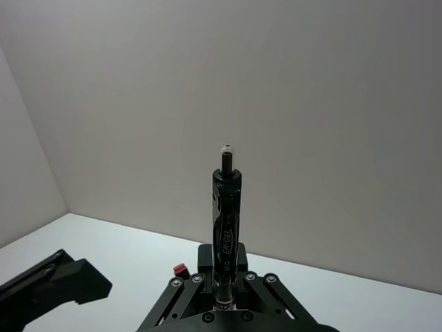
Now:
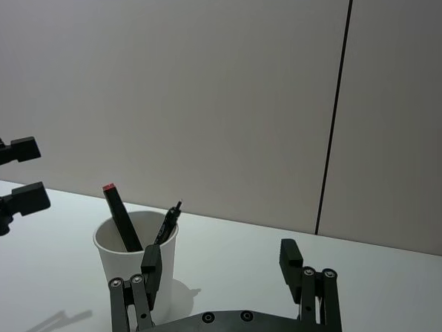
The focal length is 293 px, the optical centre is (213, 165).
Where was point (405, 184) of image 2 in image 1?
out of view
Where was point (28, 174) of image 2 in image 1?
[130, 217]
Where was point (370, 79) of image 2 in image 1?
out of view
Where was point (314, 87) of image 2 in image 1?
out of view
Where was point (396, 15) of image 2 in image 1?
out of view
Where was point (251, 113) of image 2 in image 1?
[352, 143]
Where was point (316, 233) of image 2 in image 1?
out of view
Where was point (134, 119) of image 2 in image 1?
[215, 162]
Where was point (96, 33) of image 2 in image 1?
[166, 78]
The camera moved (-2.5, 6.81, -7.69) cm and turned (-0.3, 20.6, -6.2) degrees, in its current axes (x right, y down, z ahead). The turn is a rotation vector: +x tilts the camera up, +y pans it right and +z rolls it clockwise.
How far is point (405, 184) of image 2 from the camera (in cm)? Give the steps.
Same point in image 1: out of view, so can't triangulate
Estimated depth ≈ 45.1 cm
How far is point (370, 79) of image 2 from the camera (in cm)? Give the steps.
Same point in image 1: out of view, so can't triangulate
Estimated depth ≈ 41.4 cm
